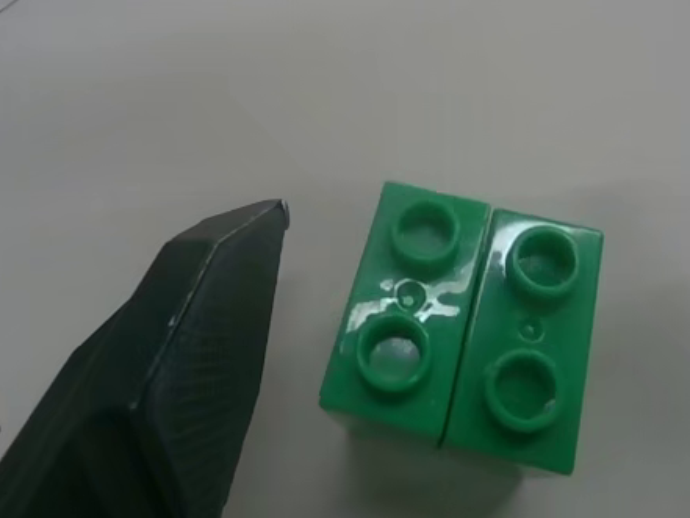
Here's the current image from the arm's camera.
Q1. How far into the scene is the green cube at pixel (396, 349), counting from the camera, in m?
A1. Approx. 0.086 meters.

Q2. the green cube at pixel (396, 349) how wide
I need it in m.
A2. Approx. 0.017 meters.

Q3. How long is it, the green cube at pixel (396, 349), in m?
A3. Approx. 0.034 meters.

